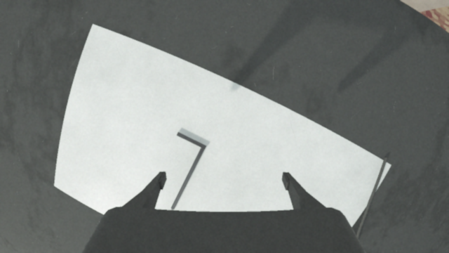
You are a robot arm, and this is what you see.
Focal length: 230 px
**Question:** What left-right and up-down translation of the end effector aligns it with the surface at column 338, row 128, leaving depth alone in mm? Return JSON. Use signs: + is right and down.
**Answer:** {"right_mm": 119, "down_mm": -19}

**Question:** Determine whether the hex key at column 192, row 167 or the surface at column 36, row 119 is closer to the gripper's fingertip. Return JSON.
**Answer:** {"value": "hex key at column 192, row 167"}

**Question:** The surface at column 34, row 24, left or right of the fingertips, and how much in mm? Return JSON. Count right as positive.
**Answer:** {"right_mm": -223}

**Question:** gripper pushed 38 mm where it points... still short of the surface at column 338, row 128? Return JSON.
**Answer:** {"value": true}

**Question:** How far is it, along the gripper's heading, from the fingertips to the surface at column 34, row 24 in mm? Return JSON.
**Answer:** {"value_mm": 67}

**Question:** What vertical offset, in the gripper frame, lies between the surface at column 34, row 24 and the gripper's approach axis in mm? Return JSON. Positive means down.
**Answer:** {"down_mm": -145}

